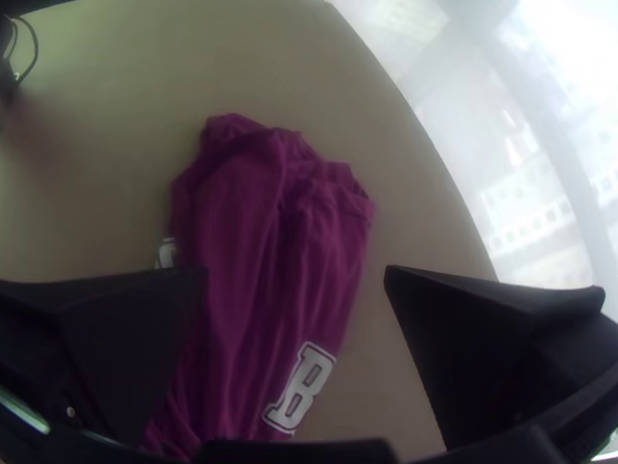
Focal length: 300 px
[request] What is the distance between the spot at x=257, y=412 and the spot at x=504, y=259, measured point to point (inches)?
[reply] 26.5 inches
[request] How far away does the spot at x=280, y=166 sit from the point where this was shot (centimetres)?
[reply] 26.7 centimetres
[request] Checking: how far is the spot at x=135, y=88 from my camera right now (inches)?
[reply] 11.4 inches
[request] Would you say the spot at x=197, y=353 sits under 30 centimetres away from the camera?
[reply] yes
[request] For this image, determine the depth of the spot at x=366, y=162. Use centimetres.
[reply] 39.7 centimetres
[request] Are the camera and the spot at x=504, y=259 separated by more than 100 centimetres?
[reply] no
